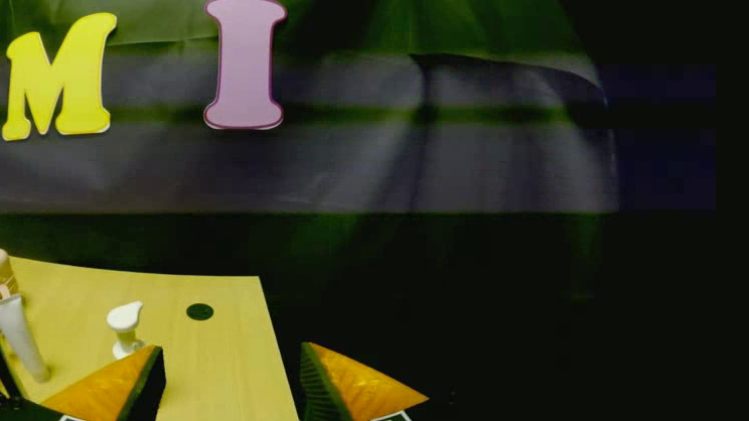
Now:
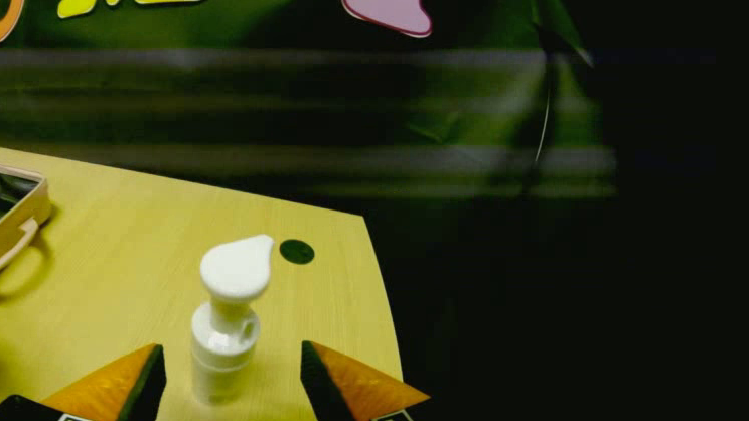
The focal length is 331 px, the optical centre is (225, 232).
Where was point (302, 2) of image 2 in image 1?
[177, 119]
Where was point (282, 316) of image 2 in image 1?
[190, 362]
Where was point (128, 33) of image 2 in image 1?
[56, 157]
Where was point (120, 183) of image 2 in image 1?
[62, 277]
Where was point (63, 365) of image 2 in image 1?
hidden
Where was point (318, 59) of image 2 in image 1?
[197, 162]
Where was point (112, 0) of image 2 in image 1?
[42, 130]
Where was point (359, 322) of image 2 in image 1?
[250, 365]
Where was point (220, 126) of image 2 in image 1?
[132, 224]
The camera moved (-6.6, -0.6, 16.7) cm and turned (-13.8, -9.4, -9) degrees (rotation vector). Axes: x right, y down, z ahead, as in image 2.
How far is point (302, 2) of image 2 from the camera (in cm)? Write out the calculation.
Same point in image 1: (177, 119)
Lens distortion: too large to triangulate
Estimated depth ≈ 40.8 cm
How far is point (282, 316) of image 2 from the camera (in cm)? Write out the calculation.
Same point in image 1: (190, 362)
Lens distortion: too large to triangulate
Estimated depth ≈ 38.0 cm
